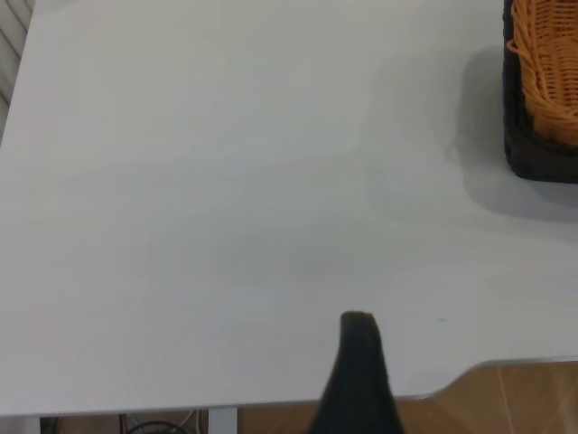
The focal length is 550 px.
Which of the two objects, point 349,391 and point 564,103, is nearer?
point 349,391

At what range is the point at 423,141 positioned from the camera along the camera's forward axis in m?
0.560

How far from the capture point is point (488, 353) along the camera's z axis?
467 mm

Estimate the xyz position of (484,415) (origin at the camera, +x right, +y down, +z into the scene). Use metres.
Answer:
(0.441, 0.448, 1.302)

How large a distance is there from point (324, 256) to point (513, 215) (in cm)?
18.2

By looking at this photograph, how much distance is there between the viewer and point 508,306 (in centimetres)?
48.4

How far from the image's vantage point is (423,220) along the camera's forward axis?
0.522m

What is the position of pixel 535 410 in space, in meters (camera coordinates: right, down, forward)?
(0.559, 0.437, 1.302)

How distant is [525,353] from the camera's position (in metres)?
0.466

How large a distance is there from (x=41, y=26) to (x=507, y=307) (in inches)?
22.89

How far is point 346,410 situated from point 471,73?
57.1 centimetres

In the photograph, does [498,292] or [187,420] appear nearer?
[498,292]

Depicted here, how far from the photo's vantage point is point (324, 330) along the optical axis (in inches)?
18.84

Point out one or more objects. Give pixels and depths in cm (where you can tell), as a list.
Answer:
- black basket [533, 154]: 46.3 cm
- brown basket [546, 72]

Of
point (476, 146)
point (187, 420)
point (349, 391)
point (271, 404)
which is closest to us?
point (349, 391)

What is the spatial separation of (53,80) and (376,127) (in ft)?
1.150

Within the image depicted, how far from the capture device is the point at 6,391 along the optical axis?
0.463 meters

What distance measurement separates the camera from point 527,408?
1.306 meters
